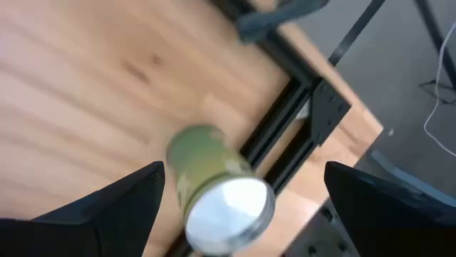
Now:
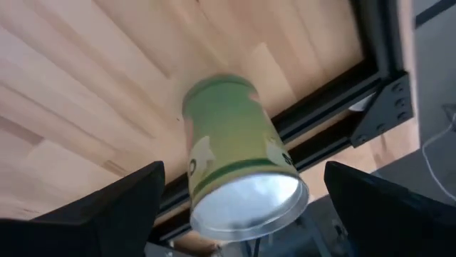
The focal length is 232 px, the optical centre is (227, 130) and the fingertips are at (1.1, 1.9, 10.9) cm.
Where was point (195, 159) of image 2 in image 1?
[180, 191]
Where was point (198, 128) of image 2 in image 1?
[179, 168]
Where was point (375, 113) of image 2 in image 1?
[319, 113]
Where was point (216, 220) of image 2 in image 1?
[212, 236]
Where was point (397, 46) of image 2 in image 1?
[304, 63]
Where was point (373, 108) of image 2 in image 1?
[314, 110]
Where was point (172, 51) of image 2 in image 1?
[144, 122]
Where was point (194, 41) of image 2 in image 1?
[156, 110]
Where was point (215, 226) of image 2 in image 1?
[212, 240]
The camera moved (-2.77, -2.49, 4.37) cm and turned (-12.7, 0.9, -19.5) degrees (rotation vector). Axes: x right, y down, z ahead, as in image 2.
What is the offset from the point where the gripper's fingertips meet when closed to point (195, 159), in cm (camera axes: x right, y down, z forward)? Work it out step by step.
Same point in image 1: (180, 191)
Lens distortion: small
Without the rotation = (180, 191) rotated by (12.7, -0.9, 19.5) degrees = (169, 120)
Shift in y = 120 − 159 = -39 px
Pixels from centre = 120 − 130 = -10 px
Depth = (focal length × move down − pixels from centre × move ahead) / shift = (232 × (-2.49) − (-10) × 4.37) / (-39) = (-577.68 − (-43.7)) / (-39) = -533.98 / (-39) = 13.7 cm
Right of the camera = (x − centre x) × depth / focal length = (195 − 227) × 13.7 / 232 = -1.9 cm
Down from the camera = (y − centre y) × depth / focal length = (159 − 130) × 13.7 / 232 = 1.7 cm
Offset = (right, down, depth) − fingertips = (-1.9, 1.7, 13.7) − (1.1, 1.9, 10.9) = (-3.0, -0.2, 2.8) cm
If I closed now, would that point be between the fingertips? no
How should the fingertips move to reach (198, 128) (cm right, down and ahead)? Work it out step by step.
Same point in image 1: (179, 168)
Lens distortion: small
Without the rotation = (179, 168) rotated by (12.7, -0.9, 19.5) degrees = (174, 98)
Shift in y = 98 − 128 = -30 px
Pixels from centre = 98 − 130 = -32 px
Depth = (focal length × move down − pixels from centre × move ahead) / shift = (232 × (-2.49) − (-32) × 4.37) / (-30) = (-577.68 − (-139.84)) / (-30) = -437.84 / (-30) = 14.6 cm
Right of the camera = (x − centre x) × depth / focal length = (198 − 227) × 14.6 / 232 = -1.8 cm
Down from the camera = (y − centre y) × depth / focal length = (128 − 130) × 14.6 / 232 = -0.1 cm
Offset = (right, down, depth) − fingertips = (-1.8, -0.1, 14.6) − (1.1, 1.9, 10.9) = (-2.9, -2.0, 3.7) cm
If I closed now, would that point be between the fingertips? no
